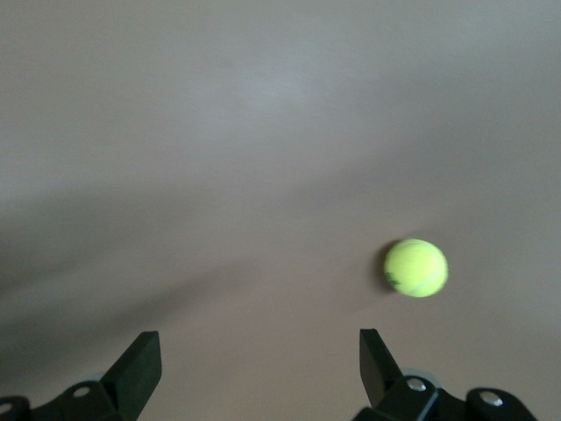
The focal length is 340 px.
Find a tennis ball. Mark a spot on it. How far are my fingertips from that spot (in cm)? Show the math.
Where the fingertips would meet: at (260, 335), depth ≈ 16.4 cm
Tennis ball: at (415, 267), depth ≈ 38.2 cm
Forward = object depth - fingertip depth = 38.2 - 16.4 = 21.8 cm
Right of the fingertips ≈ 16.2 cm
Down from the fingertips ≈ 0.3 cm
Straight-line distance = √(forward² + right² + down²) = √(21.8² + 16.2² + 0.3²) = 27.2 cm
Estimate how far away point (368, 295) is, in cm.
43.0
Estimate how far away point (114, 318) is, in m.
0.345
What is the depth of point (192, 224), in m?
0.352
